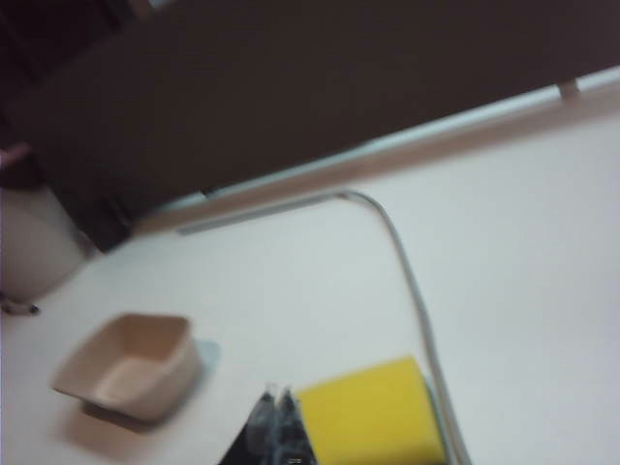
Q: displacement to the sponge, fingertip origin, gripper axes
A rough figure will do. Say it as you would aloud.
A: right four centimetres, down seventeen centimetres and forward twelve centimetres
